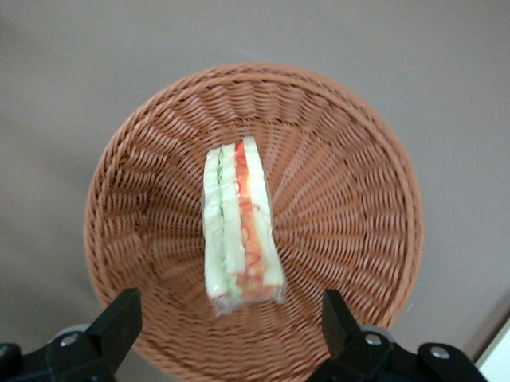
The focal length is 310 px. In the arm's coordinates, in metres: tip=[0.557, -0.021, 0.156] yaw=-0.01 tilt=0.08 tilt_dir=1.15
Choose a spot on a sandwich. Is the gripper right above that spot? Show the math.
Sandwich: pixel (241, 228)
Going straight down, the gripper lands at: (235, 276)
Error right in the picture ~ 0.004 m
Error up in the picture ~ 0.025 m
Picture right, in the arm's axes = (cos(yaw), sin(yaw)) = (cos(-0.01), sin(-0.01)) = (1.000, -0.010)
Picture up, in the arm's axes = (-sin(yaw), cos(yaw)) = (0.010, 1.000)
Move = error right * picture right + error up * picture up = 0.004 * (1.000, -0.010) + 0.025 * (0.010, 1.000) = (0.004, 0.025) m
Goal = tip + move = (0.557, -0.021) + (0.004, 0.025) = (0.561, 0.004) m
Distance to move = sqrt(0.004**2 + 0.025**2) = 0.025 m
Lined up (within 0.02 m)? 0.025 >= 0.02, so no
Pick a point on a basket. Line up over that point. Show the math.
Basket: pixel (152, 159)
Going straight down, the gripper lands at: (235, 276)
Error right in the picture ~ -0.078 m
Error up in the picture ~ 0.074 m
Picture right, in the arm's axes = (cos(yaw), sin(yaw)) = (cos(-0.01), sin(-0.01)) = (1.000, -0.010)
Picture up, in the arm's axes = (-sin(yaw), cos(yaw)) = (0.010, 1.000)
Move = error right * picture right + error up * picture up = -0.078 * (1.000, -0.010) + 0.074 * (0.010, 1.000) = (-0.077, 0.075) m
Goal = tip + move = (0.557, -0.021) + (-0.077, 0.075) = (0.480, 0.054) m
Distance to move = sqrt((-0.077)**2 + 0.075**2) = 0.107 m
Lined up to begin with (within 0.02 m)? 0.107 >= 0.02, so no
